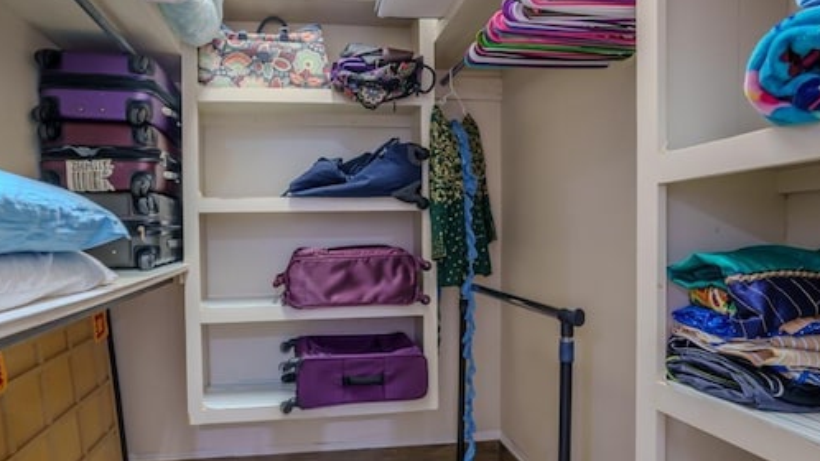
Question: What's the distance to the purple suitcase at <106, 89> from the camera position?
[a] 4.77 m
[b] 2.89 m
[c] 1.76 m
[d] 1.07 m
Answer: c

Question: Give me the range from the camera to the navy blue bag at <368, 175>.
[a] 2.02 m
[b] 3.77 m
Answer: a

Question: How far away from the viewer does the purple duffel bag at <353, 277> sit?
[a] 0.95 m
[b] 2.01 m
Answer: b

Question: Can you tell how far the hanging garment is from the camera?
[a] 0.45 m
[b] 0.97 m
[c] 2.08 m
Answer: c

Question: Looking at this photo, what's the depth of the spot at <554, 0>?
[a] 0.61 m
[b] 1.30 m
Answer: b

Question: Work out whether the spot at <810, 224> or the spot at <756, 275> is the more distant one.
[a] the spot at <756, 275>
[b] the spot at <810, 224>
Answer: b

